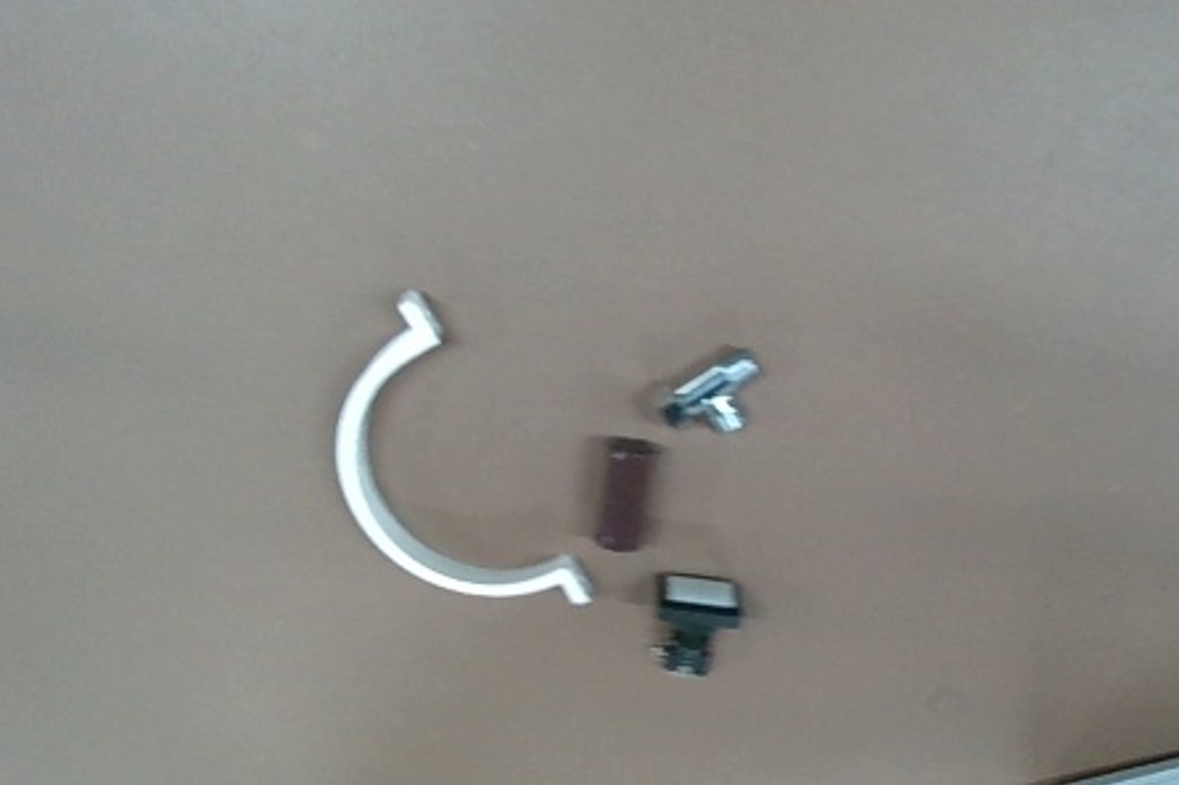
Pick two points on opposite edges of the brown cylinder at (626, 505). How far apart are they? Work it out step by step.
True span ≈ 6.6 cm
Edge pixels: (621, 551), (634, 438)
Span in the image = sqrt((634 - 621)^2 + (551 - 438)^2) = 114 px
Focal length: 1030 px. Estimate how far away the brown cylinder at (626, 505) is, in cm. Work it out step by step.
Distance = focal length * true span / span in the image = 1030 * 6.6 / 114 = 59.6 cm
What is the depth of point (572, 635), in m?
0.638
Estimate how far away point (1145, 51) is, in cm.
54.7
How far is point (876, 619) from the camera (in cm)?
65.4
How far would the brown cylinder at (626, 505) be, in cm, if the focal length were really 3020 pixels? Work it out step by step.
Distance = focal length * true span / span in the image = 3020 * 6.6 / 114 = 174.8 cm
